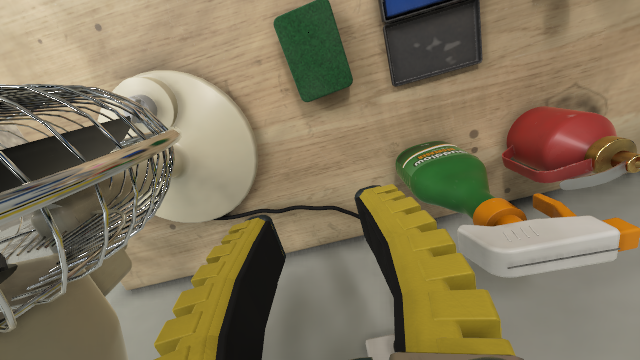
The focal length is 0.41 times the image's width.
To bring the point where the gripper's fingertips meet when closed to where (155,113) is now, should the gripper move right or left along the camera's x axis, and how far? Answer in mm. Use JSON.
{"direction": "left", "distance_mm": 192}

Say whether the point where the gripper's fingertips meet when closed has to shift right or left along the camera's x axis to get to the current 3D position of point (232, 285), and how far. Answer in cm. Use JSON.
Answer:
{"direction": "left", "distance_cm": 3.0}

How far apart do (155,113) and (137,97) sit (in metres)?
0.024

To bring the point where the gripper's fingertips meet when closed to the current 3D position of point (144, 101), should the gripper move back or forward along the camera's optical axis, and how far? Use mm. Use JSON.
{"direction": "forward", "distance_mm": 167}

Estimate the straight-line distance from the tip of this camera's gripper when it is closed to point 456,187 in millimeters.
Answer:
183

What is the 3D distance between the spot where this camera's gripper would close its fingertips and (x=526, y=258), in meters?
0.143

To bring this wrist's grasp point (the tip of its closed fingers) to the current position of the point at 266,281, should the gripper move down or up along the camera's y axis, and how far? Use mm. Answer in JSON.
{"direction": "down", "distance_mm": 18}

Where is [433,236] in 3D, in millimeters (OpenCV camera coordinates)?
(35, 18, 85)

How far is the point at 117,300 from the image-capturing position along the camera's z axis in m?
0.452

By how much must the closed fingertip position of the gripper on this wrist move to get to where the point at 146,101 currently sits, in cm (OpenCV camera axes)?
(-19.5, -11.4, 16.9)

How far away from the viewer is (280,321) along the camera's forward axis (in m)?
0.321

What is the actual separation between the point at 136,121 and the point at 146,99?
0.027 metres

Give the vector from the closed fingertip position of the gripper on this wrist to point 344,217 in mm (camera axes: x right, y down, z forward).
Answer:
(38, 32, 279)

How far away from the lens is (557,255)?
6.93 inches

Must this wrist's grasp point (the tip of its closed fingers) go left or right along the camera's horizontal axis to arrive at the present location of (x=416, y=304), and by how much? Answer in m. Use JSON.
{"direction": "right", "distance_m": 0.024}

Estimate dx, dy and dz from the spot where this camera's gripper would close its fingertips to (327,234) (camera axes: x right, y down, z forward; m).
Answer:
(0.012, 0.060, 0.290)

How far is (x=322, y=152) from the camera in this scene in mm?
380

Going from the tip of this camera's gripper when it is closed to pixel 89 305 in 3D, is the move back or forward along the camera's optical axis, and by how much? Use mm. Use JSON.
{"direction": "forward", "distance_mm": 18}

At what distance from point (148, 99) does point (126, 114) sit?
0.029 meters

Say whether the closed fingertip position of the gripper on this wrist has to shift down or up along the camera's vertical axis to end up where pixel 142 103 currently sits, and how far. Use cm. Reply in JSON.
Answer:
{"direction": "up", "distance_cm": 11.1}
